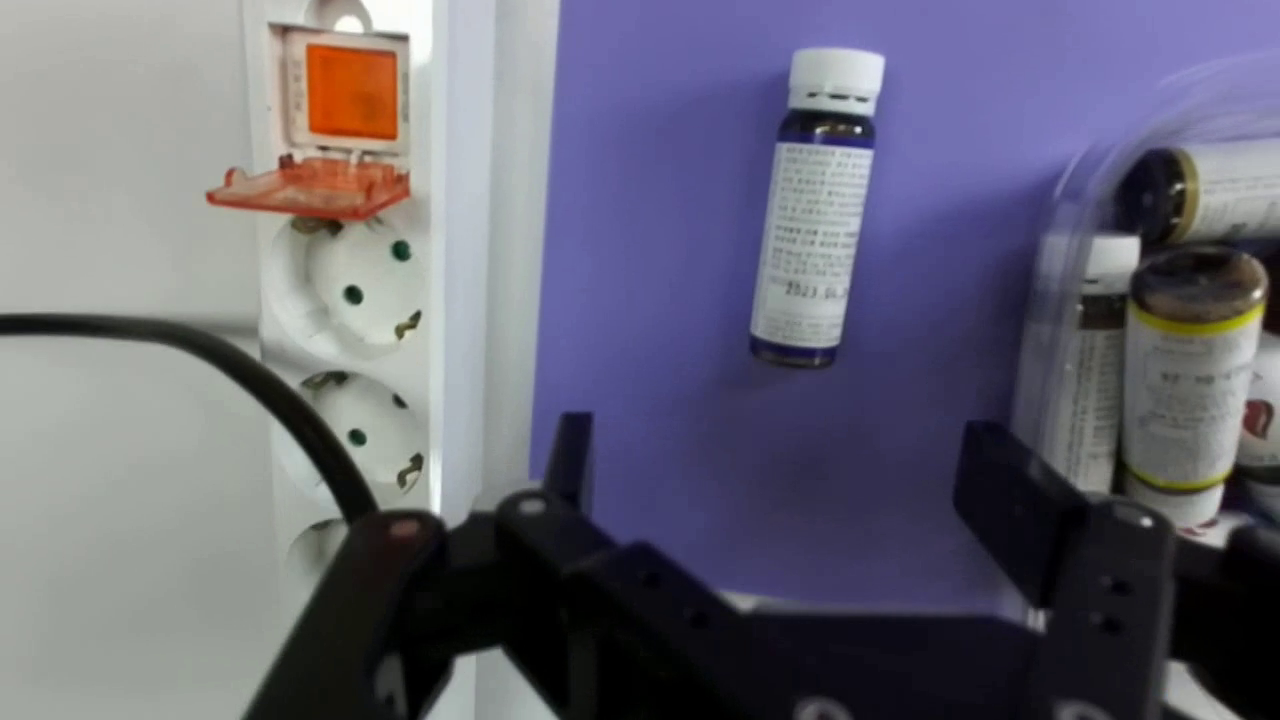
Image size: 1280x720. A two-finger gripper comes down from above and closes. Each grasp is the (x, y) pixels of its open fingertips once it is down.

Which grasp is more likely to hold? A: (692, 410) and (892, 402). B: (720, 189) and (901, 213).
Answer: B

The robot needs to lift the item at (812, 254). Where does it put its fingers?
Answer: [[722, 205], [897, 223]]

